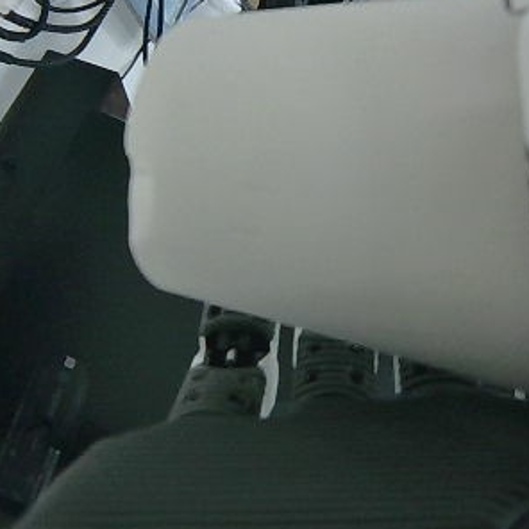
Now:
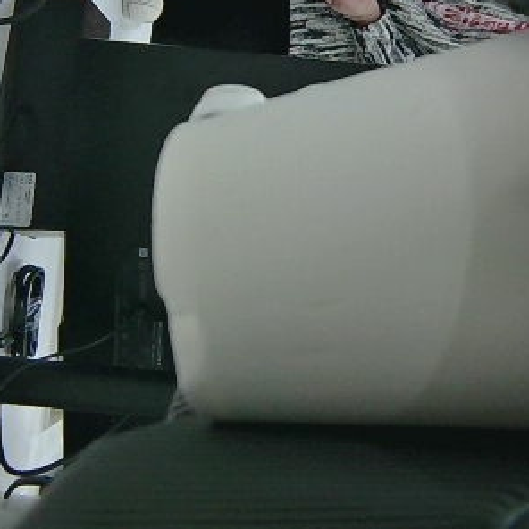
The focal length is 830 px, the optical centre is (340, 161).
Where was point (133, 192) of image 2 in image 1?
[86, 289]
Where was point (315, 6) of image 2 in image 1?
hidden
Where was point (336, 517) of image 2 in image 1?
on the gripper
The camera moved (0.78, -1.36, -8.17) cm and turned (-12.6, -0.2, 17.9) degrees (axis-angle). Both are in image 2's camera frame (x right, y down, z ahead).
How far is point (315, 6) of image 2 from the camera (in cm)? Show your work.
In image 1: hidden, so can't triangulate
Depth by eye ≈ 156.9 cm
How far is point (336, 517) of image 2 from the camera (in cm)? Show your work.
In image 1: it moves with the camera, so can't triangulate
Depth by eye ≈ 9.1 cm
